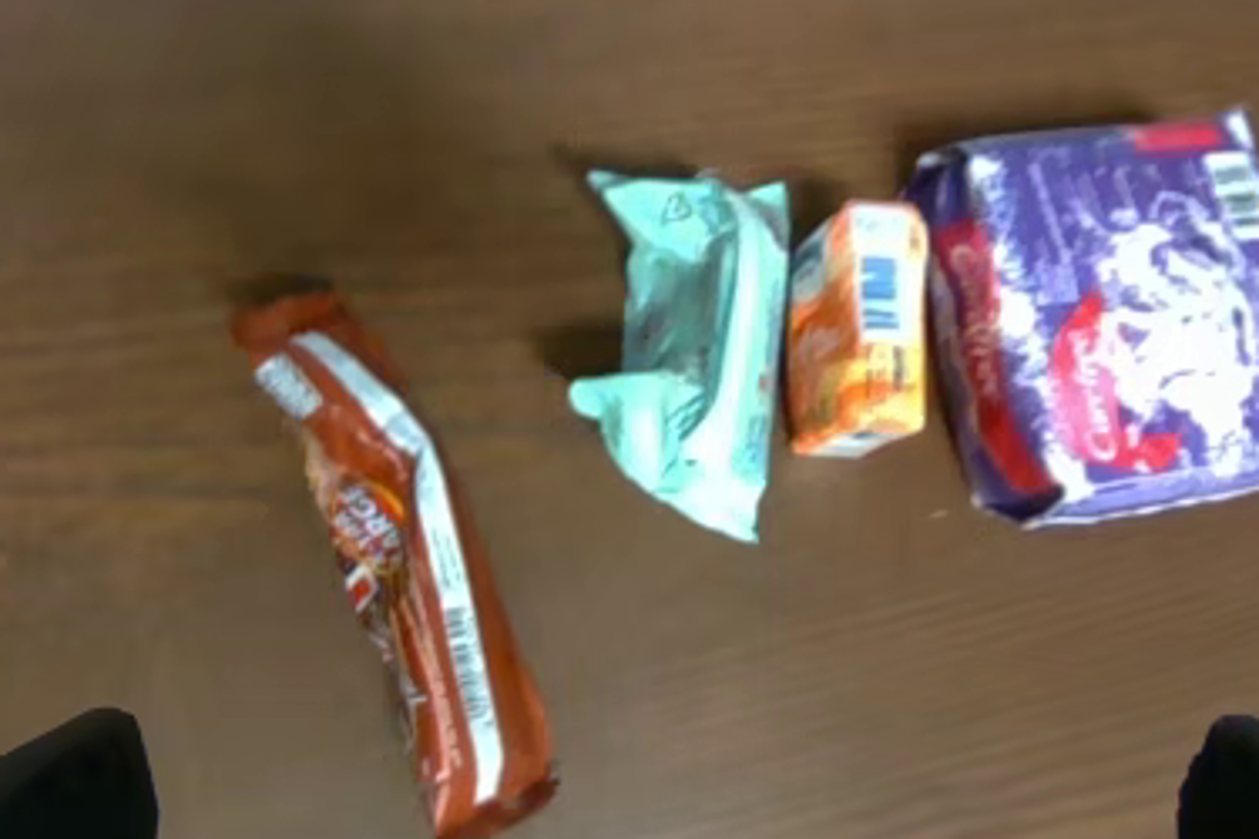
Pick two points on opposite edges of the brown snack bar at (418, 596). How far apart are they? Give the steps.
True span ≈ 16.6 cm
Edge pixels: (302, 298), (507, 823)
Span in pixels = √((507 − 302)² + (823 − 298)²) = 564 px
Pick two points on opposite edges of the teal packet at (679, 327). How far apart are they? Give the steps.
True span ≈ 10.2 cm
Edge pixels: (665, 502), (692, 178)
Span in pixels = √((692 − 665)² + (502 − 178)²) = 325 px
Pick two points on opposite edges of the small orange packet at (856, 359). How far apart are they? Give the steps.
True span ≈ 7.9 cm
Edge pixels: (856, 203), (856, 454)
Span in pixels = 454 − 203 = 251 px
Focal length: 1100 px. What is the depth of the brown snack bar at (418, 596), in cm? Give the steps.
Depth = focal length × true span / span in pixels = 1100 × 16.6 / 564 = 32.4 cm
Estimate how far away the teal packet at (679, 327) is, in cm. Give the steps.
Depth = focal length × true span / span in pixels = 1100 × 10.2 / 325 = 34.5 cm
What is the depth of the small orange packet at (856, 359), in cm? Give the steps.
Depth = focal length × true span / span in pixels = 1100 × 7.9 / 251 = 34.6 cm
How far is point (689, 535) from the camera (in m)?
0.362
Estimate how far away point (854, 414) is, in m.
0.330
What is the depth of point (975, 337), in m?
0.354
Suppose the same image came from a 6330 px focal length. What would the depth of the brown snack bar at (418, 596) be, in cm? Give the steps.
Depth = focal length × true span / span in pixels = 6330 × 16.6 / 564 = 186.3 cm
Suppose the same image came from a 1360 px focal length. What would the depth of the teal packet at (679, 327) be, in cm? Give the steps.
Depth = focal length × true span / span in pixels = 1360 × 10.2 / 325 = 42.7 cm
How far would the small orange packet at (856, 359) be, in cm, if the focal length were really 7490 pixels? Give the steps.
Depth = focal length × true span / span in pixels = 7490 × 7.9 / 251 = 235.7 cm
